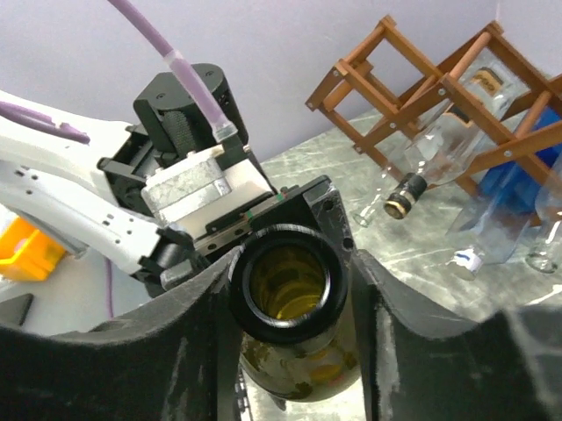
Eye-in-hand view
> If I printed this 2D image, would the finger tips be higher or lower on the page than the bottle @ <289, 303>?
higher
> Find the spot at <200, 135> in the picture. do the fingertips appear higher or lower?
lower
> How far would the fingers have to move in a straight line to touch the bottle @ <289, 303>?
0.7 inches
